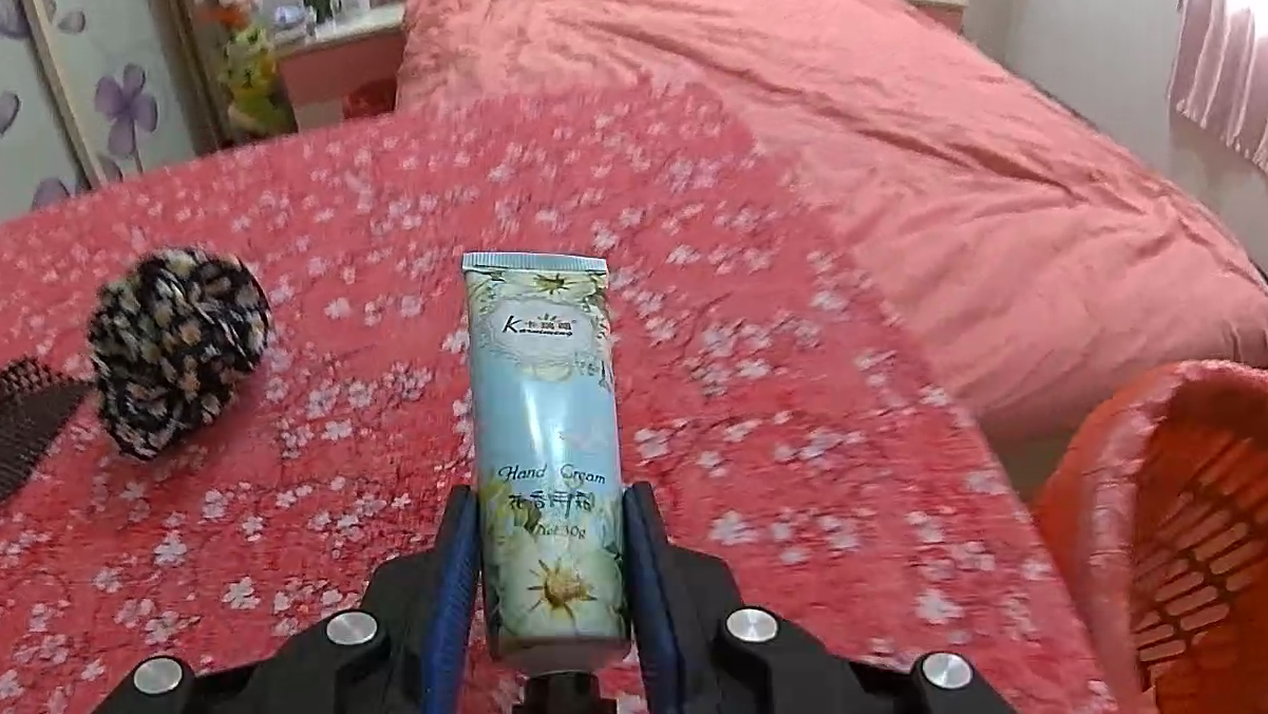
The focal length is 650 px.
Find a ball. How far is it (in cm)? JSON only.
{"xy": [176, 349], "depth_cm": 19.2}
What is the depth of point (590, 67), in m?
1.131
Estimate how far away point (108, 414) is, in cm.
18.3
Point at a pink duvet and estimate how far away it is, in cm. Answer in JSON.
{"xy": [926, 153], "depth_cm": 86.5}
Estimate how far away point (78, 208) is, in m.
0.385
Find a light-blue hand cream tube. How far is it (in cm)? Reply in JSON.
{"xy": [548, 438], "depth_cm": 11.0}
